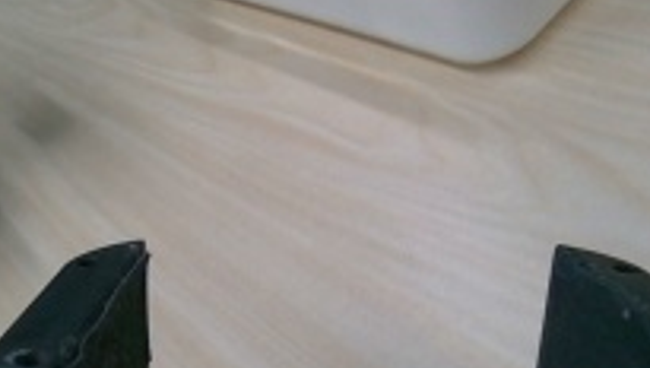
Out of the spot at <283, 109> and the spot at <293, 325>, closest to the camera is the spot at <293, 325>.
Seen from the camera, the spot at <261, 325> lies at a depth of 22.1 cm.
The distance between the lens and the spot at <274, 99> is 29.9 cm.
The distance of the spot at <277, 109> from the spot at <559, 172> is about 12.3 cm.
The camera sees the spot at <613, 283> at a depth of 8.6 cm.
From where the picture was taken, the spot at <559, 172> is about 21.8 cm away.
